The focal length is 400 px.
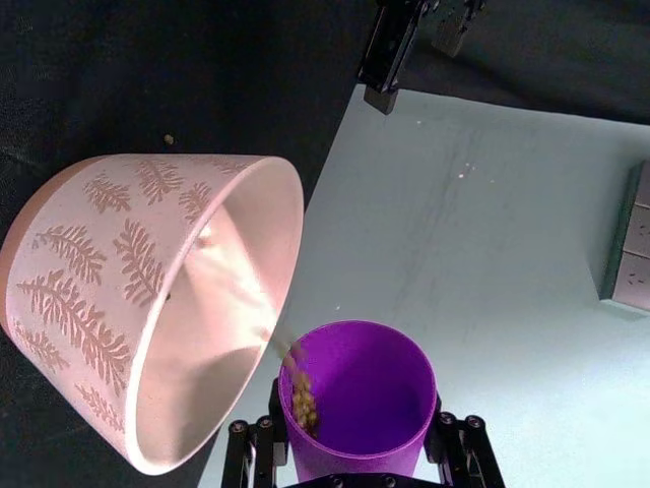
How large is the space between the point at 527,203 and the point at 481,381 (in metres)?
0.340

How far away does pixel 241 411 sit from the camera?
74.9 centimetres

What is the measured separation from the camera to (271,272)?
0.230m

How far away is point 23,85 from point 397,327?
2.233 ft

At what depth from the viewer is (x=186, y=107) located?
0.717 ft

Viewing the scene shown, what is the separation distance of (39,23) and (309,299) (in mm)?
668

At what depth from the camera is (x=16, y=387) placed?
0.562 feet

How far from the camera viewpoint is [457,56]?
723 mm

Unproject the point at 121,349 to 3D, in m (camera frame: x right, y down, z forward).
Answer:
(-0.057, 0.030, 0.112)

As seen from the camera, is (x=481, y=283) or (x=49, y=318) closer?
(x=49, y=318)

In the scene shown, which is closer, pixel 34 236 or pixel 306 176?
pixel 34 236

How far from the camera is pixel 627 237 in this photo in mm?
703

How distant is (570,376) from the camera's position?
0.682m

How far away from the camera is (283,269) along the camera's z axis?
22.9cm

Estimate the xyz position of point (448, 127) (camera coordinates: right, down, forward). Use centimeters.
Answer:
(25.1, -23.7, 80.6)

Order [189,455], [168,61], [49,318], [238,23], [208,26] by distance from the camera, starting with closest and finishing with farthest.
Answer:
1. [49,318]
2. [189,455]
3. [168,61]
4. [208,26]
5. [238,23]

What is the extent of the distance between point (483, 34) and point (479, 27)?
0.013 m
